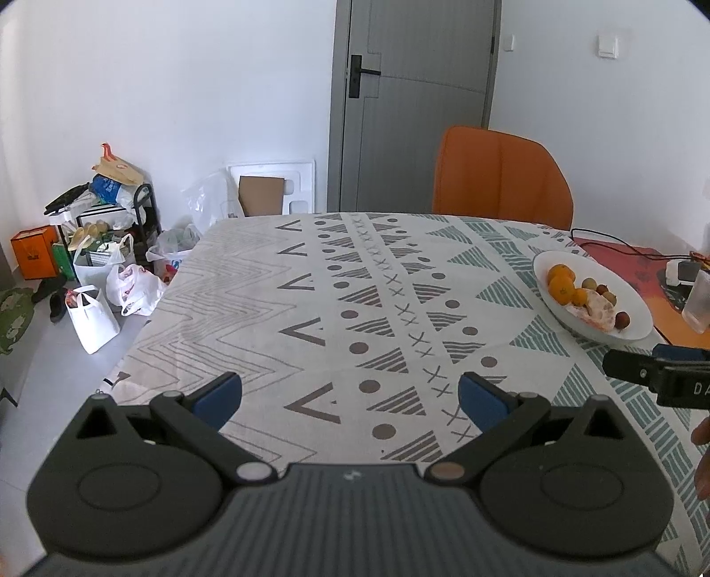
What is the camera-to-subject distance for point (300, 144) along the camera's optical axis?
1.568m

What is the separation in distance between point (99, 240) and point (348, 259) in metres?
1.598

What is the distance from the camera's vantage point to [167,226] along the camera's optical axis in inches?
66.17

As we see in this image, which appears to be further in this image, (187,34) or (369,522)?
(187,34)

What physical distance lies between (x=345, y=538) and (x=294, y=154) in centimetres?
175.9

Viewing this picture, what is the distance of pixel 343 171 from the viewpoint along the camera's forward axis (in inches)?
65.97

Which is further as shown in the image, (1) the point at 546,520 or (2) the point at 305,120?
(2) the point at 305,120

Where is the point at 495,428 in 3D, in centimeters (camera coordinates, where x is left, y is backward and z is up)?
(-3.6, -7.4, -3.4)

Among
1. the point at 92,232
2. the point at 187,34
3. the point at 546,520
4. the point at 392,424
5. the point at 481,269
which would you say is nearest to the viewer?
the point at 546,520

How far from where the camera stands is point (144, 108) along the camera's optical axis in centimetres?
127.6

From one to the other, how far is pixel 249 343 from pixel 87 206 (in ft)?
5.905

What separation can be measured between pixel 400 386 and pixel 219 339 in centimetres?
17.9

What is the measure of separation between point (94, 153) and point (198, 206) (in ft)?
2.666

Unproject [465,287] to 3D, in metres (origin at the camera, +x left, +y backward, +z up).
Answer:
(-0.144, -0.403, 0.012)

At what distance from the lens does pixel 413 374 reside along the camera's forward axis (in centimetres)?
29.2

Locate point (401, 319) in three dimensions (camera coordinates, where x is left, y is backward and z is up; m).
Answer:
(-0.053, -0.354, -0.025)

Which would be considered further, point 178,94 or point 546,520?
point 178,94

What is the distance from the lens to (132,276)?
123.8cm

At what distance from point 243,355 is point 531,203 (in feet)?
2.949

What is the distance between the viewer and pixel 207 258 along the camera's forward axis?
435 mm

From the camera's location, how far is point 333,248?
469mm

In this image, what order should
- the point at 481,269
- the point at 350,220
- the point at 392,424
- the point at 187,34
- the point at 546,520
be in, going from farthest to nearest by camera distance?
the point at 187,34
the point at 350,220
the point at 481,269
the point at 392,424
the point at 546,520

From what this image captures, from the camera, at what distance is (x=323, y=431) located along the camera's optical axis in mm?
239
